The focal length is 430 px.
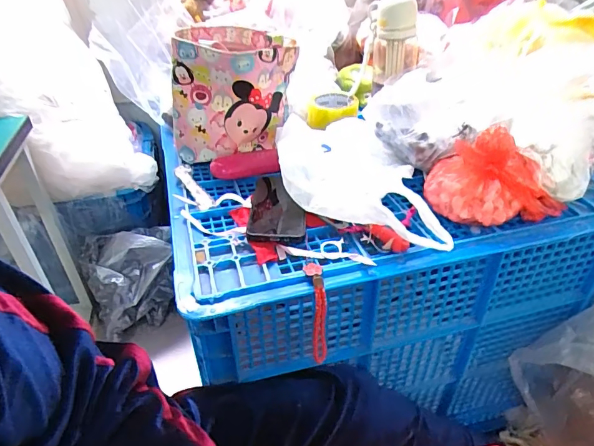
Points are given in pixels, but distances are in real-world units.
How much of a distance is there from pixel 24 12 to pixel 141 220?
520mm

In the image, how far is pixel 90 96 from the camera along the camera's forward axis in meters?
0.952

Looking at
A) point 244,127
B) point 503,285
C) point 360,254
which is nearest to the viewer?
point 360,254

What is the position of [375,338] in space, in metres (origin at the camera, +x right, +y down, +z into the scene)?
(0.110, 0.163, 0.613)

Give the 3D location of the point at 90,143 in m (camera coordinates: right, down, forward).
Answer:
(-0.443, -0.169, 0.896)

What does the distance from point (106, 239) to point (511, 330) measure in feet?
2.832

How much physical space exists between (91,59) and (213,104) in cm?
48.7

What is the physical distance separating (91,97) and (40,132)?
0.547 feet

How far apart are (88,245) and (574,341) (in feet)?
3.171

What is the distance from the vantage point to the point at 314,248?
574 mm

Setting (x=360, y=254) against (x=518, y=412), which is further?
(x=518, y=412)

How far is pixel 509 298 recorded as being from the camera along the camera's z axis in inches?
25.61

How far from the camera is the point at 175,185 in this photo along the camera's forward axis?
0.671 m

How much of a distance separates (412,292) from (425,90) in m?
0.269

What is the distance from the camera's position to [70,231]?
98.6cm

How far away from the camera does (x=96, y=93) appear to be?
0.972m

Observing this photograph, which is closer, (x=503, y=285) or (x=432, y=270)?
(x=432, y=270)

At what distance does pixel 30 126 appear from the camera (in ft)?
2.601

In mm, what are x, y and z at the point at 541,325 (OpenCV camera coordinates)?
(394, 166, 719)

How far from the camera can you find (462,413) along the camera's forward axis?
81.5 cm

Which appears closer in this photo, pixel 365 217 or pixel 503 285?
pixel 365 217

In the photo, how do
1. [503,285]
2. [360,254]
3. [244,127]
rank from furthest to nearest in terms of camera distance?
[244,127]
[503,285]
[360,254]

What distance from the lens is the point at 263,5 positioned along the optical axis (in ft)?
3.109
